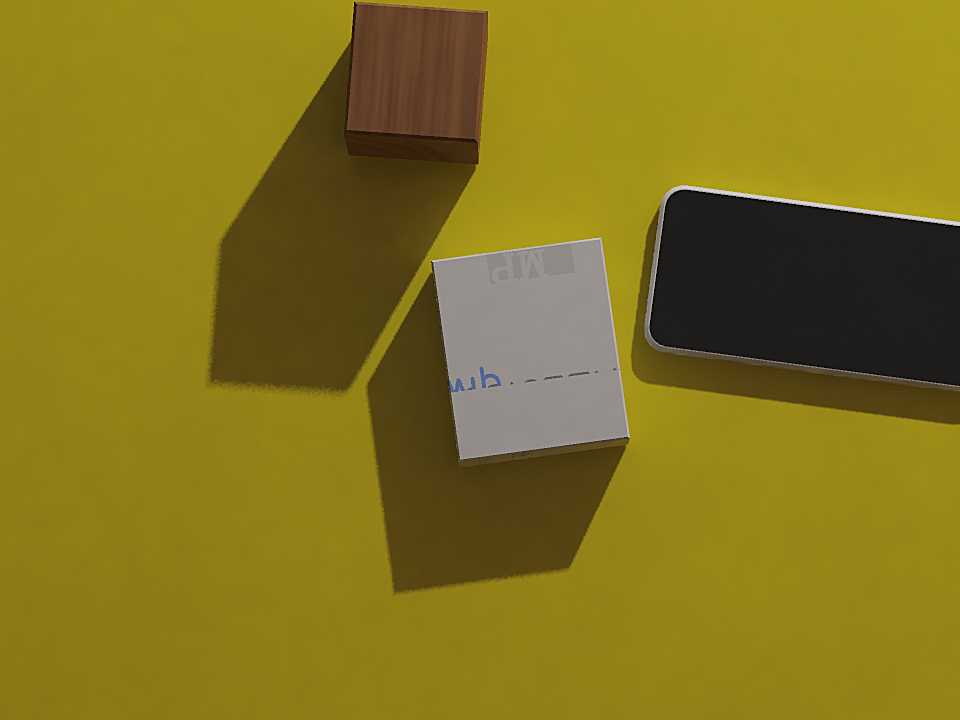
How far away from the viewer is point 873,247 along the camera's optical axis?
1.585m

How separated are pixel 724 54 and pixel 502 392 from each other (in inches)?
6.95

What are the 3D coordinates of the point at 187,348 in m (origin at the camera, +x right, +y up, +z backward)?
(-0.123, 0.005, -1.589)

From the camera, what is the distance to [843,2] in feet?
5.267

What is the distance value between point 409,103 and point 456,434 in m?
0.137

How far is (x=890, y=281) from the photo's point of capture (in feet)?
5.194

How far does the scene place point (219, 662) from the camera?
61.97 inches

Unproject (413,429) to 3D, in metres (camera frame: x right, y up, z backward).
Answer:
(-0.028, -0.029, -1.585)

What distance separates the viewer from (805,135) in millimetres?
1599

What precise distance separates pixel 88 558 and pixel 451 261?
19.6cm

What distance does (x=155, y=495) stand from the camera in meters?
1.582

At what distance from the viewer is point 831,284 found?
158.3cm

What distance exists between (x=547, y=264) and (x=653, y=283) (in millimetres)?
49

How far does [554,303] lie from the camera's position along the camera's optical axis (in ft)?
5.127
